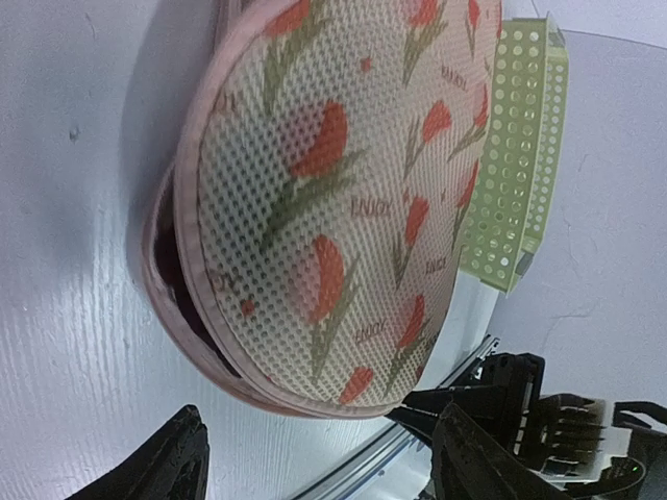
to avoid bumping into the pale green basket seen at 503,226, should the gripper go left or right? Left
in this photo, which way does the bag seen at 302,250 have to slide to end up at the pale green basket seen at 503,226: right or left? Right
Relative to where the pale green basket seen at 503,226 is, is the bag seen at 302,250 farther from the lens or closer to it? Closer
